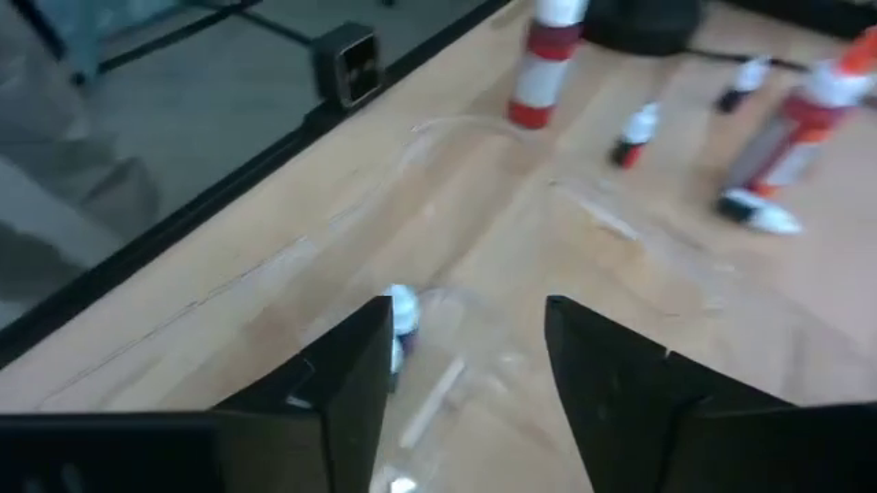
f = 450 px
- Please report the left/right offset of the bottle @ (x=777, y=155) from the gripper. A rough figure will do.
- Right 20 centimeters
- For the hand to aim right at the bottle @ (x=777, y=155), up or down according to its camera?
- Up
- Need depth of the bottle @ (x=777, y=155) from the camera. A rough figure will do.
- 28 centimeters
